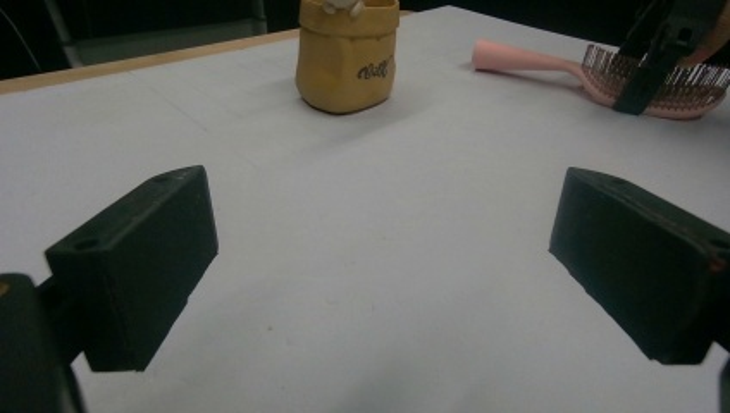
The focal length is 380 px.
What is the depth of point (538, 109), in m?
0.336
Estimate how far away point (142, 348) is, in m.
0.065
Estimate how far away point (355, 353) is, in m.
0.143
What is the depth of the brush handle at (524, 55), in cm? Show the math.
Physical size ~ 8.3 cm
Opposite edges: (472, 54), (556, 57)
Apparent size = sqrt((556 - 472)**2 + (57 - 54)**2) = 84 px
Distance from the camera = focal length * physical size / apparent size = 380 * 8.3 / 84 = 37.5 cm
